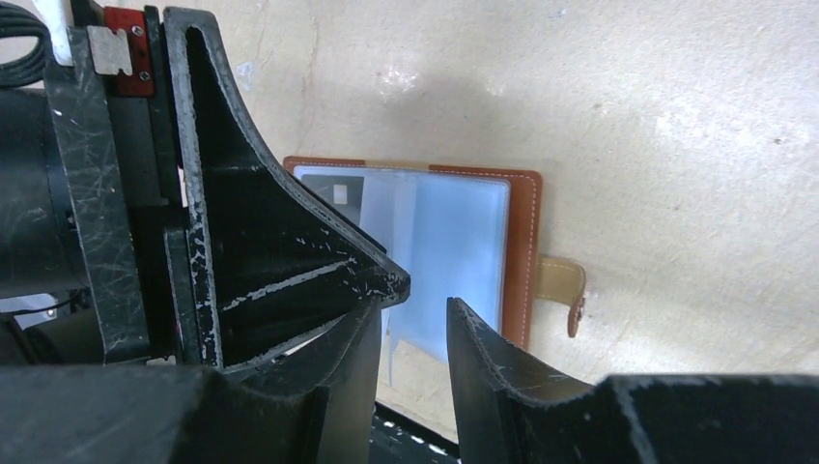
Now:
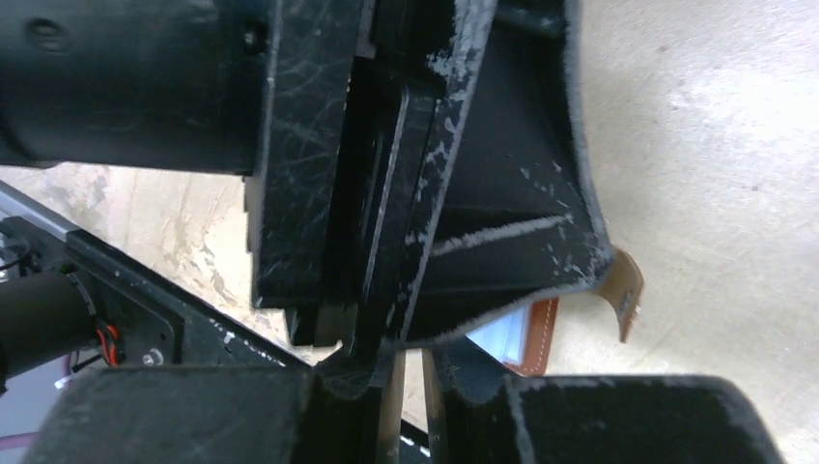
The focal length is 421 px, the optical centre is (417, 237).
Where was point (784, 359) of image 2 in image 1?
[716, 343]
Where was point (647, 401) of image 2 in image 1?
on the gripper
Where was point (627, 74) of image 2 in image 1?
[573, 125]
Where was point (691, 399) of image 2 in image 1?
on the gripper
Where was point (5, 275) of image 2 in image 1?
[54, 312]
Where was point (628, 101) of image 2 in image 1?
[575, 145]
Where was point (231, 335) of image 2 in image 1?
hidden
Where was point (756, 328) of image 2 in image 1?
[692, 319]
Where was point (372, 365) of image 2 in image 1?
on the gripper
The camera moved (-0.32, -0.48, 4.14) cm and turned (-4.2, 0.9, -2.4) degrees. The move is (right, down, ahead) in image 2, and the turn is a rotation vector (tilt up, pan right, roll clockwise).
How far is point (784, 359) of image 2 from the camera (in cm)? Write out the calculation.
Same point in image 1: (716, 343)
Lens distortion: small
With the camera's turn undone = (716, 343) rotated by (4.2, -0.9, 2.4) degrees = (697, 322)
Parallax in x = 697 − 784 = -87 px
Pixels from centre = 697 − 417 = 280 px
Depth = (focal length × move right − pixels from centre × move ahead) / parallax = (421 × (-0.32) − 280 × 4.14) / (-87) = (-134.72 − 1159.2) / (-87) = -1293.92 / (-87) = 14.9 cm
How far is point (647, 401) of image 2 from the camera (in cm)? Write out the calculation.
Same point in image 1: it moves with the camera, so can't triangulate
Depth by eye ≈ 3.2 cm
